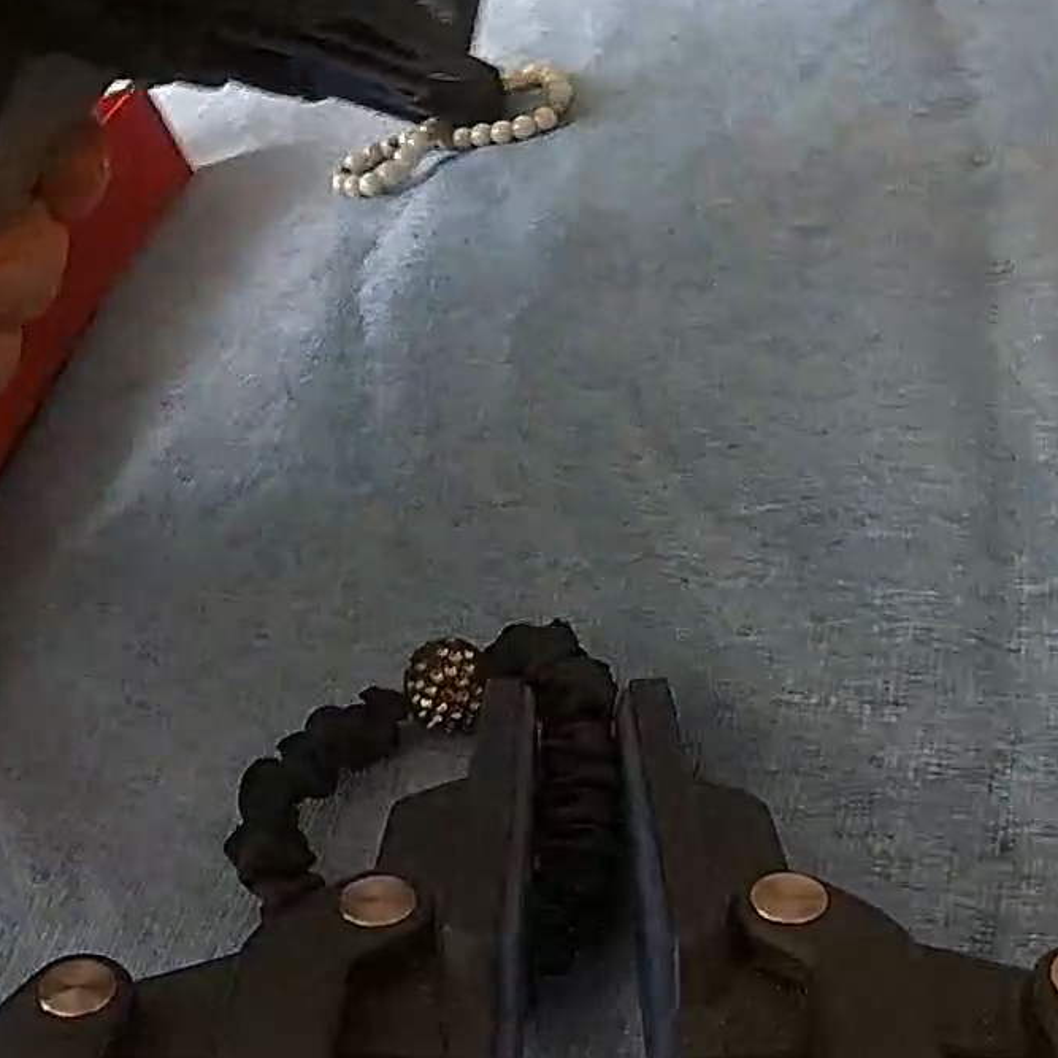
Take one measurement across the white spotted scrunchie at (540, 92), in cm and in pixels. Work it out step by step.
Real span: about 6.7 cm
Edges: (333, 176), (572, 85)
Span in pixels = sqrt((572 - 333)^2 + (176 - 85)^2) = 256 px
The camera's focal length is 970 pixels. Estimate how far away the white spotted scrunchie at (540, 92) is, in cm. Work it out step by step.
Distance = focal length * real span / span in pixels = 970 * 6.7 / 256 = 25.4 cm
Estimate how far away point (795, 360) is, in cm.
15.9
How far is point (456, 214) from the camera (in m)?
0.22
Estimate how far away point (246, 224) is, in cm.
25.2
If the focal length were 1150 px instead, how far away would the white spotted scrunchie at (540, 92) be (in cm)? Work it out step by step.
Distance = focal length * real span / span in pixels = 1150 * 6.7 / 256 = 30.1 cm
